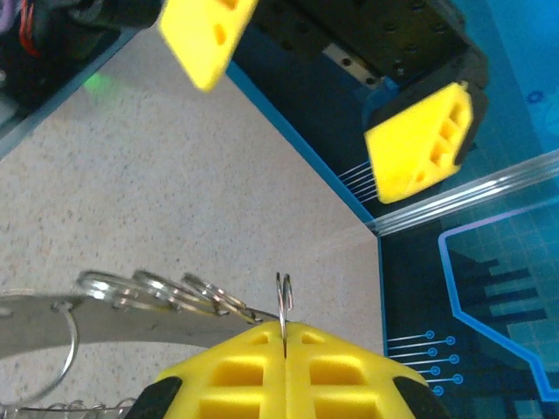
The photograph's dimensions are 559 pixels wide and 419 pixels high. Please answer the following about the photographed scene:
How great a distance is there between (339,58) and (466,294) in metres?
0.683

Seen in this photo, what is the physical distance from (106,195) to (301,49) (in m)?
0.272

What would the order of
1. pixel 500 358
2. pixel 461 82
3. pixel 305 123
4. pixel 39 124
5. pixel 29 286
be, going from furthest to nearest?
pixel 305 123, pixel 500 358, pixel 39 124, pixel 29 286, pixel 461 82

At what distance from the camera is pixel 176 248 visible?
407mm

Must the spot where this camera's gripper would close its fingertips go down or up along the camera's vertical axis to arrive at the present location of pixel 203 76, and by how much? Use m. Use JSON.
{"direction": "up", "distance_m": 0.082}

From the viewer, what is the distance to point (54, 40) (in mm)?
335

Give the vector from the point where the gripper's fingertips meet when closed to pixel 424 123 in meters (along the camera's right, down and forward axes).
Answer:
(0.068, -0.078, 0.071)

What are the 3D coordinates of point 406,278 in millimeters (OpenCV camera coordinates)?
(308, 159, 835)

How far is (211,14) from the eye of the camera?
0.111 meters

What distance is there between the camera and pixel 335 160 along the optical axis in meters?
0.840

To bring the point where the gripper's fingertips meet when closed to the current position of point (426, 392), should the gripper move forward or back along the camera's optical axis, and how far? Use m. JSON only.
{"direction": "back", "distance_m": 0.034}

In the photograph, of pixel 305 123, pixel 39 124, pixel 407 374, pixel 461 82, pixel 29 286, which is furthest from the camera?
pixel 305 123

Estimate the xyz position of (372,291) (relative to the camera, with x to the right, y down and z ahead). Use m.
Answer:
(0.208, 0.177, 0.775)

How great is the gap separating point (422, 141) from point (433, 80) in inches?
1.51

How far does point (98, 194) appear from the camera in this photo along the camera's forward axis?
35.5 centimetres

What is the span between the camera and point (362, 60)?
19.3 centimetres

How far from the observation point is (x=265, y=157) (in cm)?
62.9

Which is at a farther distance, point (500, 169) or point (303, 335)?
point (500, 169)

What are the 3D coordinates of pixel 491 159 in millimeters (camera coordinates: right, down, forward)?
(481, -123, 774)

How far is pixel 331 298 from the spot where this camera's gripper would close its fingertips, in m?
0.561

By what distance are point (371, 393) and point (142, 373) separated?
32.8 centimetres

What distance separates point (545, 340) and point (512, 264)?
0.161 metres

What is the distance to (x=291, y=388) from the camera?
6.0 centimetres

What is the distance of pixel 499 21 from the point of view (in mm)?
575

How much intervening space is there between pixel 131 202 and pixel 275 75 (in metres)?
0.446

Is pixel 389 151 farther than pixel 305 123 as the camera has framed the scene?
No
